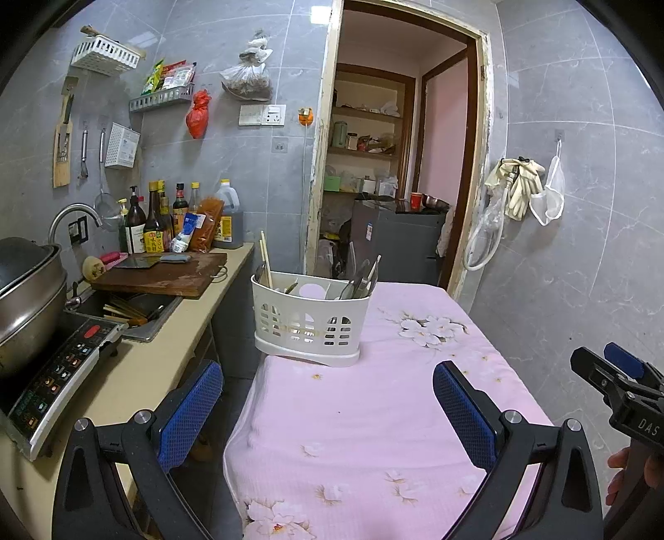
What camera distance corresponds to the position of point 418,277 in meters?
1.52

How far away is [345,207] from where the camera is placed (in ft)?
6.93

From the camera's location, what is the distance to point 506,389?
1.163 feet

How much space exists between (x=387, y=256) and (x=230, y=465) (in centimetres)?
134.1

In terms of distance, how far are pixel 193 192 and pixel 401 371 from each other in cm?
91.5

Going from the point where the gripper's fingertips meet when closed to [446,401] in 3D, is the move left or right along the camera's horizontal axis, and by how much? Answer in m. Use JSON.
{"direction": "right", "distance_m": 0.049}

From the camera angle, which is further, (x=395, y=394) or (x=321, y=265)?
(x=321, y=265)

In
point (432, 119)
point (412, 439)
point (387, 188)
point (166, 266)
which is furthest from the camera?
point (387, 188)

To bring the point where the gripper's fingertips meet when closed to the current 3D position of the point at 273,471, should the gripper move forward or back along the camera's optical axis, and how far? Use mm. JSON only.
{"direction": "forward", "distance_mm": 93}

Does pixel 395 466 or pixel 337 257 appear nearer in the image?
pixel 395 466

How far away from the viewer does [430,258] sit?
147.3cm

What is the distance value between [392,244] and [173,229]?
3.646 feet

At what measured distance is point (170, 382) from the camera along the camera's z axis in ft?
1.02

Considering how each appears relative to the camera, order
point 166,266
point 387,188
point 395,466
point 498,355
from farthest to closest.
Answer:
point 387,188
point 166,266
point 498,355
point 395,466

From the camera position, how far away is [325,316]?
368 millimetres

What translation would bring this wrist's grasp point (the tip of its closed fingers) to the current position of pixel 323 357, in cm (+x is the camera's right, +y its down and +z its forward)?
(-0.8, 7.4, 27.2)

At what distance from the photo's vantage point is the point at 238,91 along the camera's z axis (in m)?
0.64

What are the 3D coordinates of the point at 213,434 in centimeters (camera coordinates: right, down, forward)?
(-49.5, 62.9, 90.0)

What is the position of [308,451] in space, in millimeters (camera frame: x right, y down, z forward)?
(-23, 192, 260)

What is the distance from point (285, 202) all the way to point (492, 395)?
0.88 meters

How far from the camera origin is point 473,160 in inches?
36.16

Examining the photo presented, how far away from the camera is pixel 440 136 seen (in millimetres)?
1457

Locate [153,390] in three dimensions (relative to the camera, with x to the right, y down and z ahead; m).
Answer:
(-0.253, 0.146, 0.286)

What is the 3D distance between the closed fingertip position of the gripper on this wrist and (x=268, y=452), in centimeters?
20.8

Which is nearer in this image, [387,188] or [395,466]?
[395,466]

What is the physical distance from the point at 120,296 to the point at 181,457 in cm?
69.6

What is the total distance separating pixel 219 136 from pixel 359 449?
101.2 centimetres
